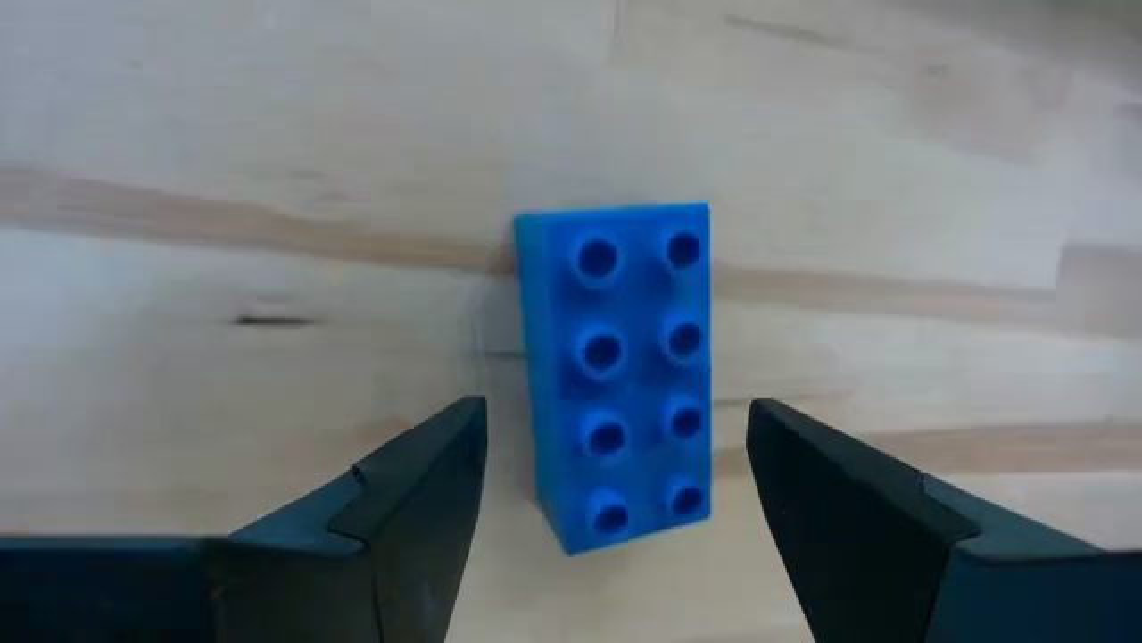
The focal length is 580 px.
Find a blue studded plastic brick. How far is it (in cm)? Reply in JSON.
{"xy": [616, 259], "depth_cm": 9.8}
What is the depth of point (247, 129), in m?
0.096
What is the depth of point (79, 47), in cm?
8.7
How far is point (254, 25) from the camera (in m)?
0.094
